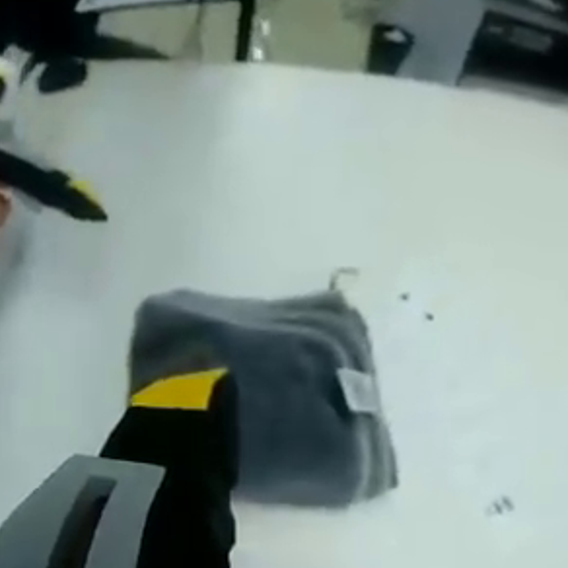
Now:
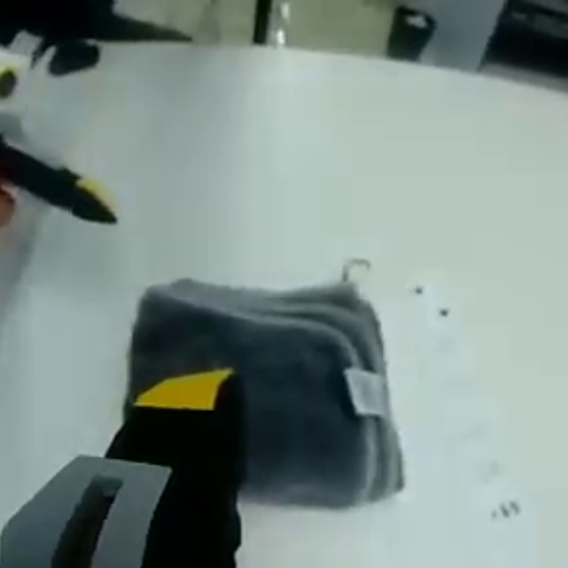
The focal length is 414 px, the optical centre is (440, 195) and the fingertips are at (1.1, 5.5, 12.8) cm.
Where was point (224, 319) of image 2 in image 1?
[219, 325]
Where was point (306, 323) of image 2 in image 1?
[297, 328]
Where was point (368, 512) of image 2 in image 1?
[363, 509]
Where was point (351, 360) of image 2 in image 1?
[343, 361]
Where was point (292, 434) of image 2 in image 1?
[286, 433]
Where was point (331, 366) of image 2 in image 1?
[323, 367]
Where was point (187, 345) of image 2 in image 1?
[184, 349]
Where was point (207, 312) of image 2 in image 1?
[203, 318]
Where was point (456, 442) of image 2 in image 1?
[447, 441]
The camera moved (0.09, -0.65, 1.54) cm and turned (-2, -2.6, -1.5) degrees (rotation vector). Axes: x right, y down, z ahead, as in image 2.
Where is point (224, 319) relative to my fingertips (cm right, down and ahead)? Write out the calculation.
Match in image 1: (219, 325)
Lens distortion: too large to triangulate
Depth by eye ~ 25.3 cm
Right of the camera ~ -15.2 cm
Down from the camera ~ 8.8 cm
Offset = (right, down, depth) - fingertips = (-15.2, 8.8, 25.3) - (1.1, 5.5, 12.8) = (-16.3, 3.3, 12.5) cm
Between the fingers? no
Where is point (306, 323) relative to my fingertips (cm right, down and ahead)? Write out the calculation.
Match in image 1: (297, 328)
Lens distortion: large, but it mostly cancels out here
Corrected for the turn = (297, 328) rotated by (2, 2.6, 1.5) degrees = (316, 307)
Shift in y = 307 - 323 = -16 px
Pixels from centre = 307 - 195 = 112 px
Depth = (focal length * move down - pixels from centre * move ahead) / shift = (414 * (-0.65) - 112 * 1.54) / (-16) = (-269.1 - 172.48) / (-16) = -441.58 / (-16) = 27.6 cm
Right of the camera ~ -9.6 cm
Down from the camera ~ 9.2 cm
Offset = (right, down, depth) - fingertips = (-9.6, 9.2, 27.6) - (1.1, 5.5, 12.8) = (-10.7, 3.7, 14.8) cm
Between the fingers? no
